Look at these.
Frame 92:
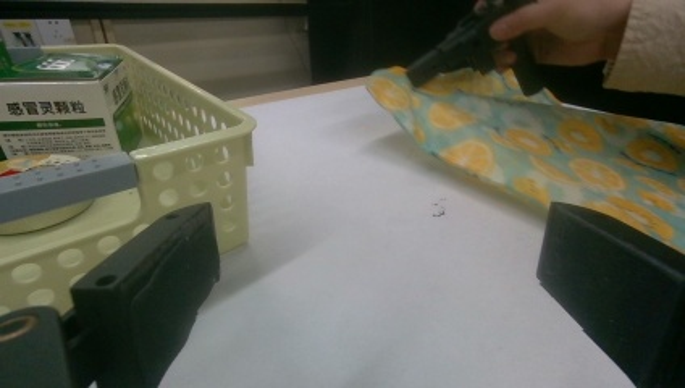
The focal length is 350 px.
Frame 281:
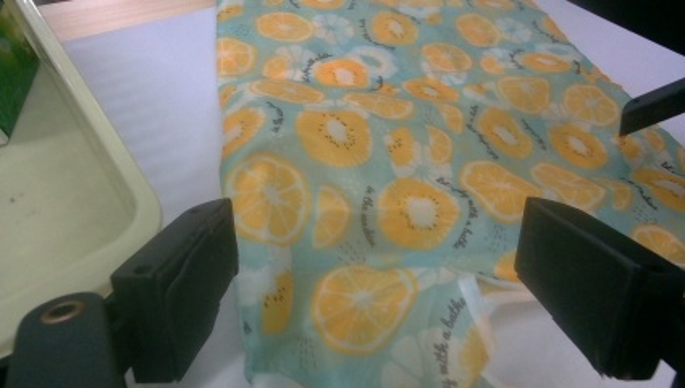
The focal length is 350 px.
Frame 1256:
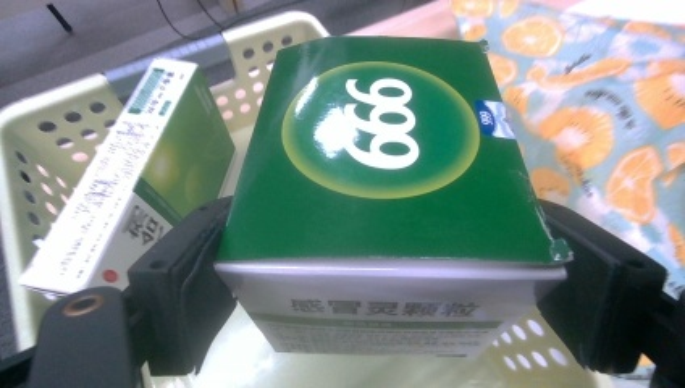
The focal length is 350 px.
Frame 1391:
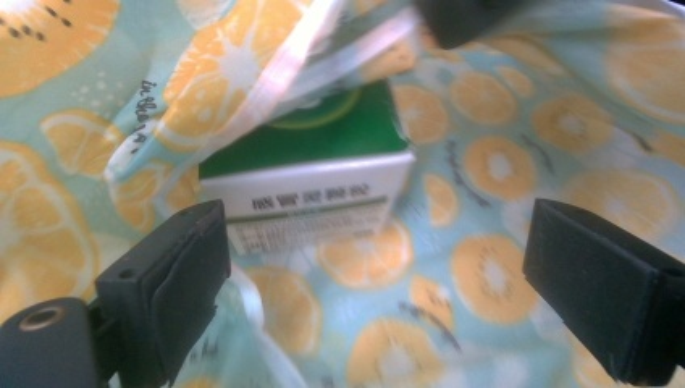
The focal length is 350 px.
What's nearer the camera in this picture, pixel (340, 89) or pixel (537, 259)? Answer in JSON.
{"value": "pixel (537, 259)"}
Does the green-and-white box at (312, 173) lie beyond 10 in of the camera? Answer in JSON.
{"value": false}
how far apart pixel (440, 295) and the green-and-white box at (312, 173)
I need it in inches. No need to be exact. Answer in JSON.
{"value_in": 4}
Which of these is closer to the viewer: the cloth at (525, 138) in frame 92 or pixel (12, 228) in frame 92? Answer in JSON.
{"value": "pixel (12, 228) in frame 92"}
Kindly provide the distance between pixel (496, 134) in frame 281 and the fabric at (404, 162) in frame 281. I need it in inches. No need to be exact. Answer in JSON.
{"value_in": 4}
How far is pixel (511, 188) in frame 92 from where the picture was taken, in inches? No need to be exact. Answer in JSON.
{"value_in": 12}
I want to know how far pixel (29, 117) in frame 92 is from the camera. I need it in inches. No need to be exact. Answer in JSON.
{"value_in": 10}
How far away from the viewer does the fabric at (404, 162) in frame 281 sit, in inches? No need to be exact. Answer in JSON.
{"value_in": 8}
